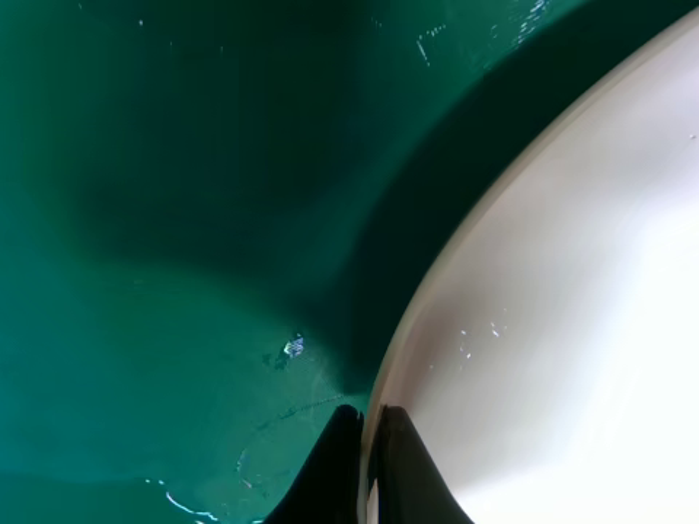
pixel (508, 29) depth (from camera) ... 7.5 cm
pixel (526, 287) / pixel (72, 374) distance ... 9.9 cm
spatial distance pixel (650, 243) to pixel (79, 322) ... 11.8 cm
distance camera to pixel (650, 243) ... 9.5 cm
